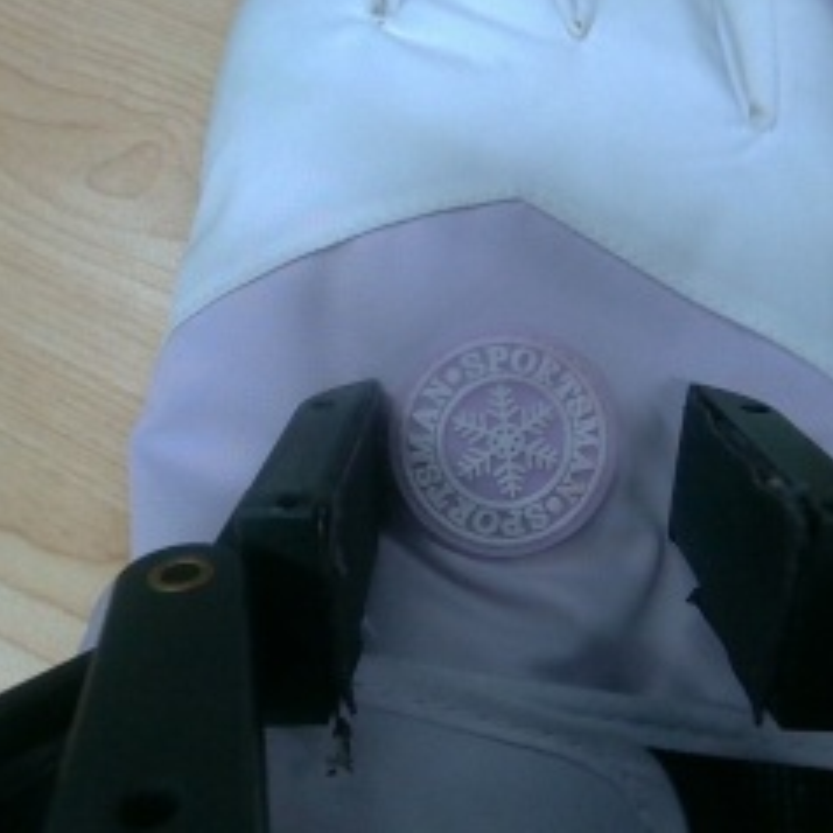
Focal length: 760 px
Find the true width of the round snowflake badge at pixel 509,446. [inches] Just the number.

1.0

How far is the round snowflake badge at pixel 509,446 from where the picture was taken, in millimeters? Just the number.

95

